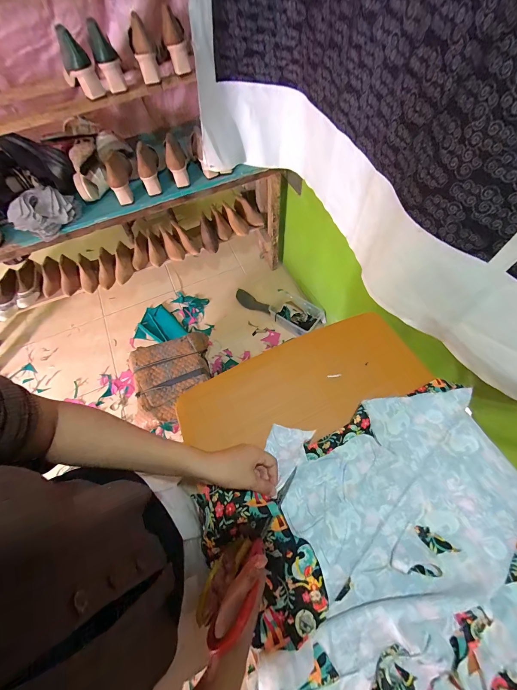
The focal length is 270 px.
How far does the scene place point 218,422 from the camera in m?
0.477

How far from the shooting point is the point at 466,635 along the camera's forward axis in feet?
1.192

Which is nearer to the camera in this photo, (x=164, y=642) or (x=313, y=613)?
(x=164, y=642)

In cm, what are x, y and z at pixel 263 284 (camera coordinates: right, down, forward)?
(2.5, -32.8, 149.0)

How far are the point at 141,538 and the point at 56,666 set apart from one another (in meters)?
0.120

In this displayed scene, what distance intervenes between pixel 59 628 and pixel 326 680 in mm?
384

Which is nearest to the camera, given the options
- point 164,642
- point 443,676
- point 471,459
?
point 164,642

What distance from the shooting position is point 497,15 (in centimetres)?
33.3

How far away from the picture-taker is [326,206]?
0.870 metres

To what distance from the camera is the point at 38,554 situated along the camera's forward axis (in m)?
0.173

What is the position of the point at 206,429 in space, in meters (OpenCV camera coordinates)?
(-0.089, 0.145, 0.471)

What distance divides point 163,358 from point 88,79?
821 millimetres

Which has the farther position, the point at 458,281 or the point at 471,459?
the point at 458,281

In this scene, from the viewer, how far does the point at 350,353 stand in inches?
21.66

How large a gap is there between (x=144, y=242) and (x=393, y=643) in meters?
1.467

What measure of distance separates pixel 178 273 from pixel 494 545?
1.534 meters

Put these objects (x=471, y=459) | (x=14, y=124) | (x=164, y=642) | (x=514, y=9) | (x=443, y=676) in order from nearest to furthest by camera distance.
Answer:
(x=164, y=642), (x=514, y=9), (x=443, y=676), (x=471, y=459), (x=14, y=124)

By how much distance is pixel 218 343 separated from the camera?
1.366 m

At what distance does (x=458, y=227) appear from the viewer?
0.470m

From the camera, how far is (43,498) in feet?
0.647

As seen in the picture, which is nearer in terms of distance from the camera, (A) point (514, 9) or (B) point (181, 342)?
(A) point (514, 9)

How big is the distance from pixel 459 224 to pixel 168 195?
2.831 feet

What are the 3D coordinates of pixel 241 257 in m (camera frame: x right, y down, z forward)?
(-0.095, -0.500, 1.569)
